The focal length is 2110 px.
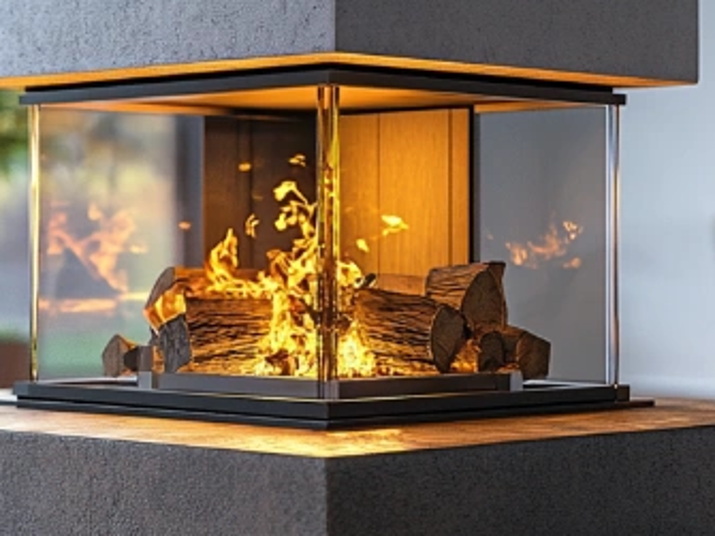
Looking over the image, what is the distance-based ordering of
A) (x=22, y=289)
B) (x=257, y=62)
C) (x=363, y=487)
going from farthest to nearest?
(x=22, y=289), (x=257, y=62), (x=363, y=487)

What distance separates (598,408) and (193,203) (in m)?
0.88

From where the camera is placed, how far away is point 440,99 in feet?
12.9

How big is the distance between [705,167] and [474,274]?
5.69 m

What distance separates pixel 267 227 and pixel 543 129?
0.62 m

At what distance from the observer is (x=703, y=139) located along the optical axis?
946 centimetres

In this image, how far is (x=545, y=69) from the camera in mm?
3953

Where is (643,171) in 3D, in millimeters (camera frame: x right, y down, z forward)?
(1310, -440, 9730)

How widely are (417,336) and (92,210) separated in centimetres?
70

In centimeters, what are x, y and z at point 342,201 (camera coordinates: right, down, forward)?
(-3, -12, 374)

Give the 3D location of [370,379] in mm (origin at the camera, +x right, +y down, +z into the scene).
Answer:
(22, 197, 3742)

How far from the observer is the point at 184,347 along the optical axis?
3946 millimetres

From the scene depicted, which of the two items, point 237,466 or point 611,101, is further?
point 611,101

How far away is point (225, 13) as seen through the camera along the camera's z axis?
3688 millimetres

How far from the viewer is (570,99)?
4.13m

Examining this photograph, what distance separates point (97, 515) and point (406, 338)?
2.31 feet

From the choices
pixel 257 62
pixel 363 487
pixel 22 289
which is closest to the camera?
pixel 363 487

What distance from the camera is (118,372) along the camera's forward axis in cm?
404

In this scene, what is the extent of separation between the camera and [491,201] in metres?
4.00

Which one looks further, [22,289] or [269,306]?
[22,289]

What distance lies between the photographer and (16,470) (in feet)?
11.8

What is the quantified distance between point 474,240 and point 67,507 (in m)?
0.96
